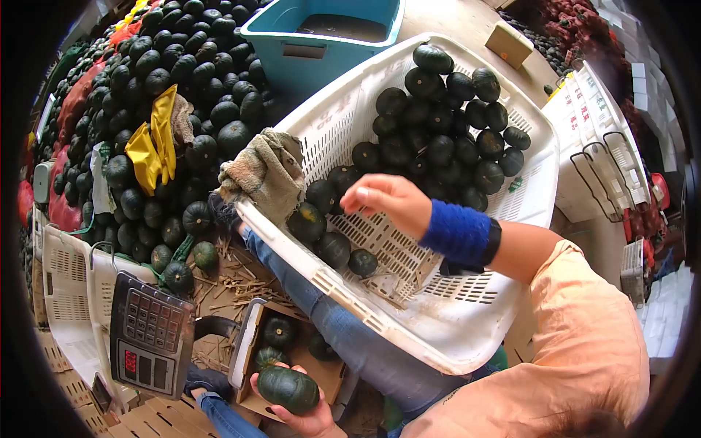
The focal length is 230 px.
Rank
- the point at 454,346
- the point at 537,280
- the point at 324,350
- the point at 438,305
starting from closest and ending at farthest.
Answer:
the point at 537,280 → the point at 454,346 → the point at 324,350 → the point at 438,305

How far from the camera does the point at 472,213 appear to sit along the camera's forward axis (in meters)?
0.256

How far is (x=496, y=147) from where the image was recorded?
1.714ft

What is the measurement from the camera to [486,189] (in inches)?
21.94

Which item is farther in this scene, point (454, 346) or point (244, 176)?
point (454, 346)

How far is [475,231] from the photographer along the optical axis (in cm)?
24.2

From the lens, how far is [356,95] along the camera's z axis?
0.405 m

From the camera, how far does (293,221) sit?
0.464 m

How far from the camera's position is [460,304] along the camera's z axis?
40.7 cm

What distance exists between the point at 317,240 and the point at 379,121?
347 millimetres

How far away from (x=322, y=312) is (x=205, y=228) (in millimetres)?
450

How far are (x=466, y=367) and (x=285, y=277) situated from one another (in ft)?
1.150

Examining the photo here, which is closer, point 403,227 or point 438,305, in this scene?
point 403,227

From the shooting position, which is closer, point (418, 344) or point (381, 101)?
point (418, 344)

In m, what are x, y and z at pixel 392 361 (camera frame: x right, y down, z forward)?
(0.051, 0.216, 0.280)

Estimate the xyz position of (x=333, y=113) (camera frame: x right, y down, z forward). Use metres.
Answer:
(-0.045, -0.187, 0.382)

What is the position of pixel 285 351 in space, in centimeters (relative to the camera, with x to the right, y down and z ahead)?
(-16.4, 30.9, 42.3)

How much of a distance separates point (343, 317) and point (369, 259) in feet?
0.900

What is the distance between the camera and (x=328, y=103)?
1.113ft

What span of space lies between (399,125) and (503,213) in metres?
0.368

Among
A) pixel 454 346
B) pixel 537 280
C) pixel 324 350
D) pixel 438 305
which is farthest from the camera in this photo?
pixel 438 305

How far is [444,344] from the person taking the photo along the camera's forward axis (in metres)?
0.340

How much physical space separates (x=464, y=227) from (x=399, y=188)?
0.092m
